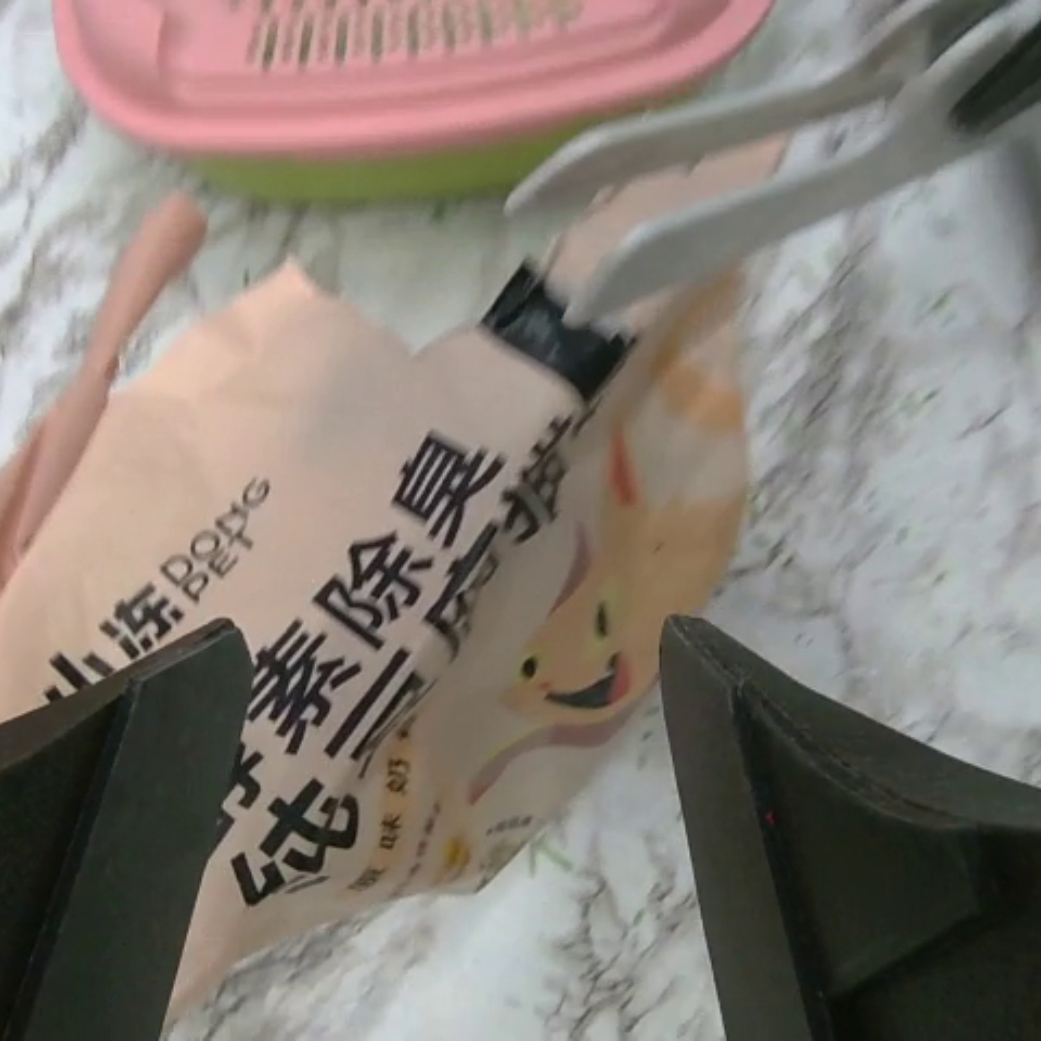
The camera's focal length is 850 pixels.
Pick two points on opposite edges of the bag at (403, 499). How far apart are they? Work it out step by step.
Real span: about 17.1 cm
Opposite edges: (227, 306), (619, 736)
Span in the image = sqrt((619 - 227)^2 + (736 - 306)^2) = 582 px
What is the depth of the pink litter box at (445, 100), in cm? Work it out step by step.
Real span: about 21.7 cm
Opposite edges: (87, 100), (673, 100)
Span in the image = 673 - 87 = 586 px
Distance = focal length * real span / span in the image = 850 * 21.7 / 586 = 31.5 cm
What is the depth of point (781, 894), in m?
0.091
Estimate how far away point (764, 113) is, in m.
0.133
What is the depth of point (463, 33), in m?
0.298
